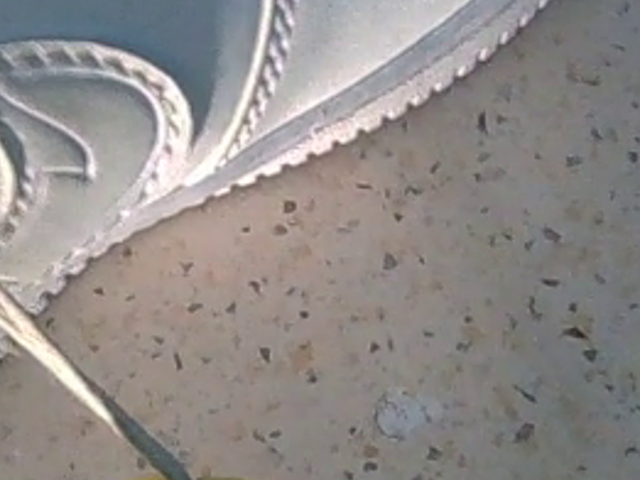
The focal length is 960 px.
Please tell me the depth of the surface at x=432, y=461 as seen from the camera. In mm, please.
From the viewpoint of this photo, the surface at x=432, y=461 is 163 mm away.

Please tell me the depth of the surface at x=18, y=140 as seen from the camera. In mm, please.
From the viewpoint of this photo, the surface at x=18, y=140 is 99 mm away.

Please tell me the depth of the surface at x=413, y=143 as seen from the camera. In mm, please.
From the viewpoint of this photo, the surface at x=413, y=143 is 175 mm away.

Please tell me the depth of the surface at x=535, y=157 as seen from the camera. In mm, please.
From the viewpoint of this photo, the surface at x=535, y=157 is 174 mm away.

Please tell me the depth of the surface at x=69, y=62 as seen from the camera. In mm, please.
From the viewpoint of this photo, the surface at x=69, y=62 is 99 mm away.

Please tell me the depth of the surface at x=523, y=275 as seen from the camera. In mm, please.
From the viewpoint of this photo, the surface at x=523, y=275 is 170 mm away.

